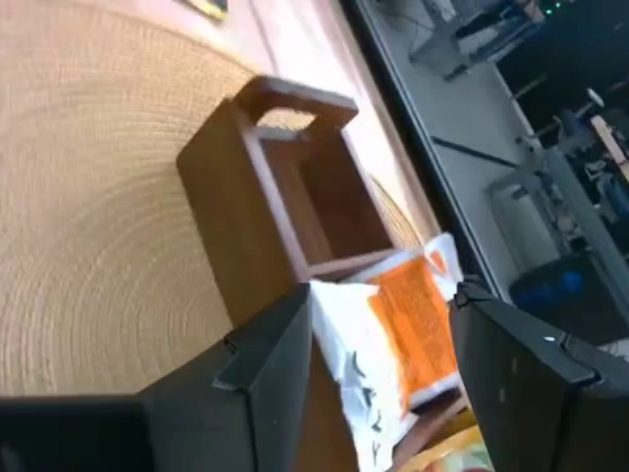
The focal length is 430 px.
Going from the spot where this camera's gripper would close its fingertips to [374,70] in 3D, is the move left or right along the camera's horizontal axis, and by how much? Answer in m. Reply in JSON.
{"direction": "right", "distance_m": 0.040}

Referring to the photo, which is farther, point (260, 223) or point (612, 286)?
point (612, 286)

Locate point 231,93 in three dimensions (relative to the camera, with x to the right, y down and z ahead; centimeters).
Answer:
(-5.1, -8.9, 27.2)

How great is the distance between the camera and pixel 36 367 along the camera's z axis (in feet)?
0.489

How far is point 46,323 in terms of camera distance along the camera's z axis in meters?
0.157

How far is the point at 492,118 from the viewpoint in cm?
361.5

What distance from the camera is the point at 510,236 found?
2.681 m

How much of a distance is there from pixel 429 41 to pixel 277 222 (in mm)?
3409

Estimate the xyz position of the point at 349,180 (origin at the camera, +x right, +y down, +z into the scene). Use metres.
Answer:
(0.020, -0.031, 0.236)

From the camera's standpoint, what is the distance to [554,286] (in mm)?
2171

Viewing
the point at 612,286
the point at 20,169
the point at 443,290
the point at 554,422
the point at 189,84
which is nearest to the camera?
the point at 554,422

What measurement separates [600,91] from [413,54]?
1493mm

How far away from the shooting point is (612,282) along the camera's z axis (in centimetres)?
203.4

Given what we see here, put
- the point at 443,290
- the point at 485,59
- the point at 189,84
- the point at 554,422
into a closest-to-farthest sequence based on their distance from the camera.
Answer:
1. the point at 554,422
2. the point at 443,290
3. the point at 189,84
4. the point at 485,59

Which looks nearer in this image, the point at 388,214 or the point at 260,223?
the point at 260,223

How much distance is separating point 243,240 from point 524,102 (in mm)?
3936

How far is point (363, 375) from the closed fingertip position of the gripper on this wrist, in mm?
63

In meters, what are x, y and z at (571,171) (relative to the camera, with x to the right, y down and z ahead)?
(1.574, -0.397, 2.476)

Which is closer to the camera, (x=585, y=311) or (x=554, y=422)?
(x=554, y=422)

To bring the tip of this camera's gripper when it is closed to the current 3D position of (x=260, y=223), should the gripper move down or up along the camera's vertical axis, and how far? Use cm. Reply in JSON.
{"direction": "up", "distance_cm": 2.3}

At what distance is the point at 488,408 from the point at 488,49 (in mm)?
3881

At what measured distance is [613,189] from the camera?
2.354 metres

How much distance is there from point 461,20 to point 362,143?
320.0 cm

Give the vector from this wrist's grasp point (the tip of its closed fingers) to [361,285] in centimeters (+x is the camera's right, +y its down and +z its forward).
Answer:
(0.2, 0.4, 8.5)

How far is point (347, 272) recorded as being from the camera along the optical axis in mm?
194

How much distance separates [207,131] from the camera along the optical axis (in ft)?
0.660

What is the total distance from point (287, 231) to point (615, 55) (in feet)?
12.644
